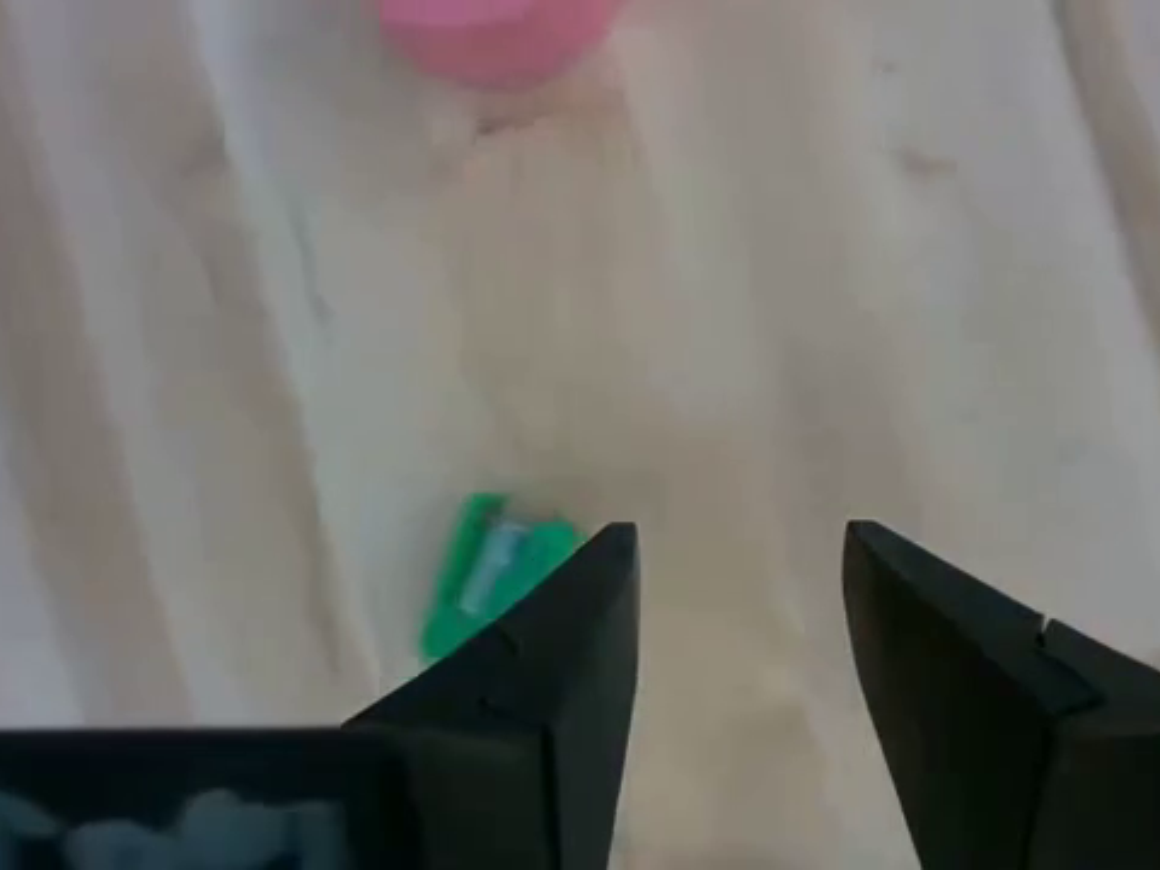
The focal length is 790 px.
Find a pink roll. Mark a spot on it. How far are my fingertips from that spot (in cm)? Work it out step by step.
Where the fingertips would meet: at (759, 568), depth ≈ 10.9 cm
Pink roll: at (499, 44), depth ≈ 15.6 cm
Forward = object depth - fingertip depth = 15.6 - 10.9 = 4.7 cm
Right of the fingertips ≈ -4.7 cm
Down from the fingertips ≈ -9.6 cm
Total distance = √(forward² + right² + down²) = √(4.7² + (-4.7)² + (-9.6)²) = 11.7 cm
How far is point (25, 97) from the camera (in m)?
0.18
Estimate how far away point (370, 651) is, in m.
0.17
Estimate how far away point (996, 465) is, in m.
0.16
